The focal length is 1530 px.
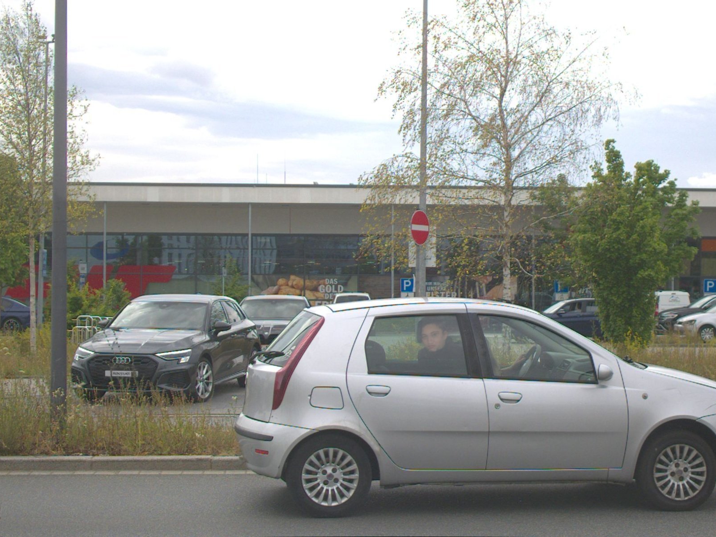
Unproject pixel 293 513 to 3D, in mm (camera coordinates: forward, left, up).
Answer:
(10273, 433, -1627)

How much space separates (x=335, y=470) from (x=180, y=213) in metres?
62.9

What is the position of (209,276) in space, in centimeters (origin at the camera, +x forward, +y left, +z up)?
(7248, 702, -37)

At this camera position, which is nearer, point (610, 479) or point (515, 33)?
point (610, 479)

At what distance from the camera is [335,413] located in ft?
33.7

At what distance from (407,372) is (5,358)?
24.2 feet

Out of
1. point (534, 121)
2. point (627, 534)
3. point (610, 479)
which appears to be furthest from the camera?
point (534, 121)

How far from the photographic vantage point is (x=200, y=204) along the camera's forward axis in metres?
72.4

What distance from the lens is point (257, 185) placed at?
2686 inches

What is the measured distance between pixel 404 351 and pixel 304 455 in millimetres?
1711

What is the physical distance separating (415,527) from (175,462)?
3.05 meters

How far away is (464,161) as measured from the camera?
1135 inches

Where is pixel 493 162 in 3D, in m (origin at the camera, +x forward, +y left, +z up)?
(28.87, -2.56, 1.99)

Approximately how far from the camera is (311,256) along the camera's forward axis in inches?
2869

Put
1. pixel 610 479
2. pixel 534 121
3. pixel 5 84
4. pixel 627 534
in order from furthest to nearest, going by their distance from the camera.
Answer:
pixel 5 84 → pixel 534 121 → pixel 610 479 → pixel 627 534

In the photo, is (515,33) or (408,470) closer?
(408,470)

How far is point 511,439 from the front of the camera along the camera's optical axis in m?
10.4

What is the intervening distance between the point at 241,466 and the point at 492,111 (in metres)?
18.9

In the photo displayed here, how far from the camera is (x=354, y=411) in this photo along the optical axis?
33.7ft

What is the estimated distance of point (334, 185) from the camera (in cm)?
6841

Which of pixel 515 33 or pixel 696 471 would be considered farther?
pixel 515 33

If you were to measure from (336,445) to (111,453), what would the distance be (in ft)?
10.9

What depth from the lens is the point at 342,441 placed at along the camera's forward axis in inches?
405
